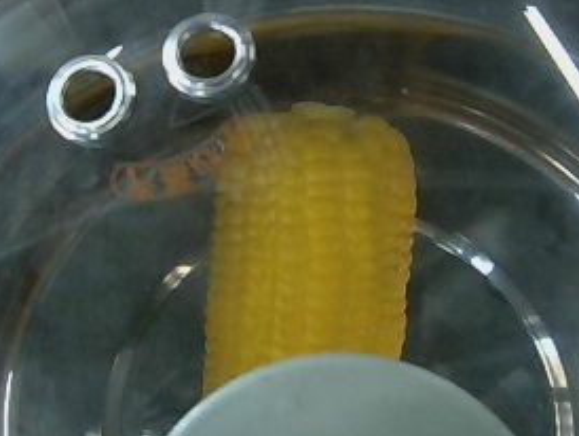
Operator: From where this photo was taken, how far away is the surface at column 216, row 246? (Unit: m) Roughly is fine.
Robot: From the viewpoint of this photo, the surface at column 216, row 246 is 0.24 m away.
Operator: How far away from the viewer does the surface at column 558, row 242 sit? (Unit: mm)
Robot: The distance from the camera to the surface at column 558, row 242 is 248 mm.
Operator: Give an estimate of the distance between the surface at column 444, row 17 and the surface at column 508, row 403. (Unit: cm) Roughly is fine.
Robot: The Euclidean distance from the surface at column 444, row 17 to the surface at column 508, row 403 measures 12 cm.
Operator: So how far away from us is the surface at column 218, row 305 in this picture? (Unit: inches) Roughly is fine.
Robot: From where the picture was taken, the surface at column 218, row 305 is about 9 in away.
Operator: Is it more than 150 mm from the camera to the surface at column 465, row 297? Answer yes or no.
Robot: yes
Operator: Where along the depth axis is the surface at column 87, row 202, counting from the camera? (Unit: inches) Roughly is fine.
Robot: The surface at column 87, row 202 has a depth from the camera of 9 in.
